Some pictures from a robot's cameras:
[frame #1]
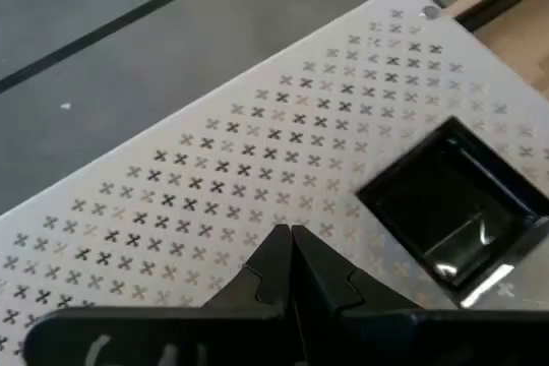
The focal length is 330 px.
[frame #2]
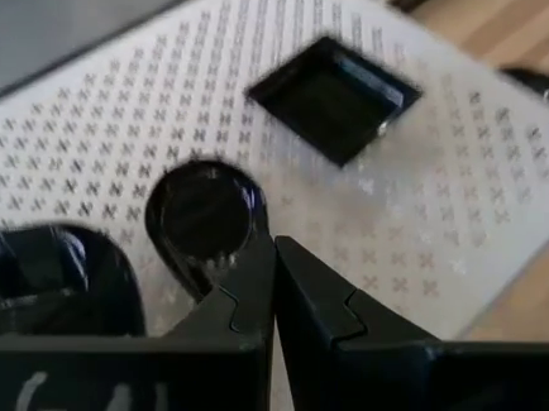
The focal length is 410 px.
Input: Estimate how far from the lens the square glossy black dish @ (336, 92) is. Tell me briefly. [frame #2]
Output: I'd estimate 8.1 inches.
